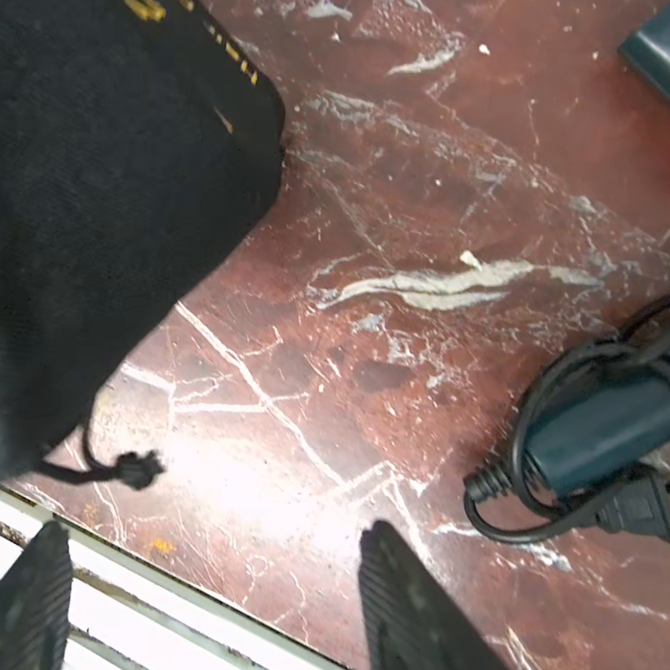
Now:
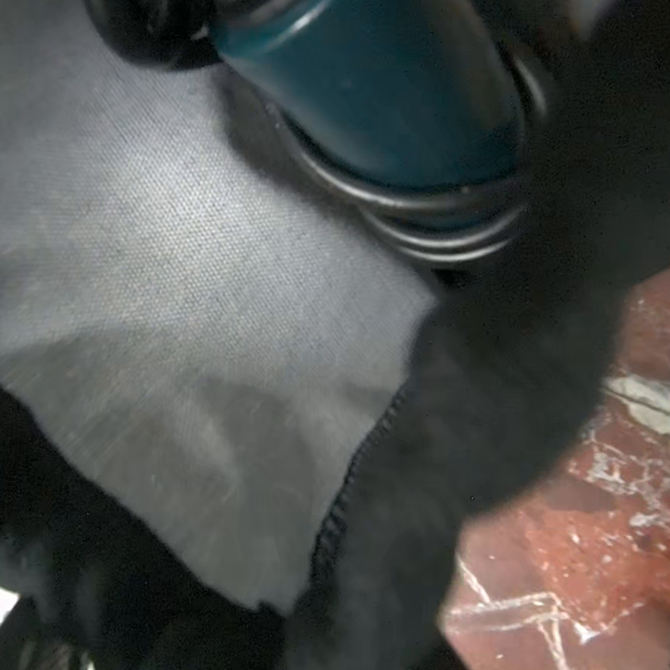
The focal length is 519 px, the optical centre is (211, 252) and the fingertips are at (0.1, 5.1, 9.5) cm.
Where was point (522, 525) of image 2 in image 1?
[352, 413]
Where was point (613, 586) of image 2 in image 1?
[428, 441]
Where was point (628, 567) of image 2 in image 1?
[435, 422]
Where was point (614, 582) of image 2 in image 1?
[428, 437]
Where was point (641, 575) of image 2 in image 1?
[446, 425]
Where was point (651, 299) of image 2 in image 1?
[397, 212]
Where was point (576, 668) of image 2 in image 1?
[420, 519]
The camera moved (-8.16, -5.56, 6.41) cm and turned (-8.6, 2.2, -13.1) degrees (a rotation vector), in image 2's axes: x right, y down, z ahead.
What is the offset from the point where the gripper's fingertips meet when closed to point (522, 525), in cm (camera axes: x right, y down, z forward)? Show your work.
Same point in image 1: (352, 413)
Lens distortion: small
With the camera's turn undone = (352, 413) rotated by (8.6, -2.2, 13.1) degrees = (297, 354)
Shift in x = 297 - 522 = -225 px
Pixels from centre = 297 - 211 = 86 px
Depth = (focal length * move right - pixels from centre * move ahead) / shift = (519 * (-8.16) - 86 * 6.41) / (-225) = (-4235.04 - 551.26) / (-225) = -4786.3 / (-225) = 21.3 cm
Right of the camera ≈ 12.8 cm
Down from the camera ≈ 10.5 cm
From the fingertips = (right, down, depth) - fingertips = (12.8, 10.5, 21.3) - (0.1, 5.1, 9.5) = (12.7, 5.4, 11.8) cm
Between the fingers? no
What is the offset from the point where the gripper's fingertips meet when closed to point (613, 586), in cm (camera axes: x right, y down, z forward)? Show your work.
Same point in image 1: (428, 441)
Lens distortion: small
With the camera's turn undone = (428, 441) rotated by (8.6, -2.2, 13.1) degrees = (359, 394)
Shift in x = 359 - 613 = -254 px
Pixels from centre = 359 - 211 = 148 px
Depth = (focal length * move right - pixels from centre * move ahead) / shift = (519 * (-8.16) - 148 * 6.41) / (-254) = (-4235.04 - 948.68) / (-254) = -5183.72 / (-254) = 20.4 cm
Right of the camera ≈ 15.9 cm
Down from the camera ≈ 12.3 cm
From the fingertips = (right, down, depth) - fingertips = (15.9, 12.3, 20.4) - (0.1, 5.1, 9.5) = (15.8, 7.2, 10.9) cm
Between the fingers? no
